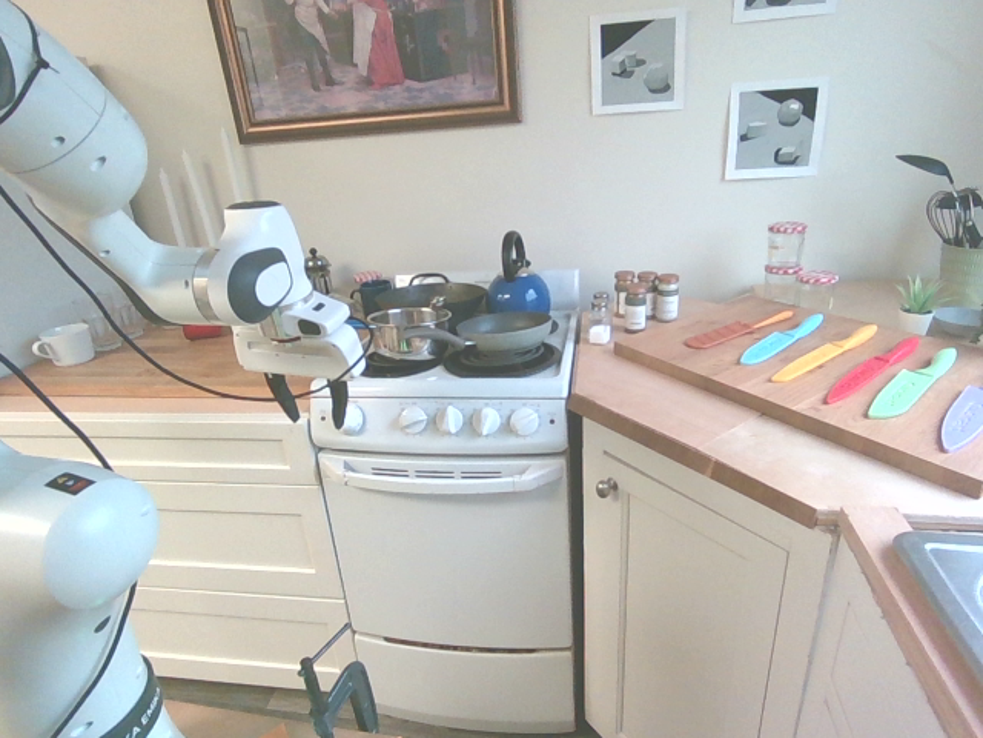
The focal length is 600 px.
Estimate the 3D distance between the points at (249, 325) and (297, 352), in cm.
14.5
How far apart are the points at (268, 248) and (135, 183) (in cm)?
21.0
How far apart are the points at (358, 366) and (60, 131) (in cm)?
46.0
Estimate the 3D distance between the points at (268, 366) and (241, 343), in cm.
5.0
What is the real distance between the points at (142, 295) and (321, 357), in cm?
23.5
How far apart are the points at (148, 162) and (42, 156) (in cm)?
9.1
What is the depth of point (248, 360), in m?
0.915
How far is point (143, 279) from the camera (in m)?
0.707
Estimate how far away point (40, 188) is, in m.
0.508
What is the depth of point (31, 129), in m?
0.455
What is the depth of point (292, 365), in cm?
88.7
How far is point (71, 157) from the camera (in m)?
0.483
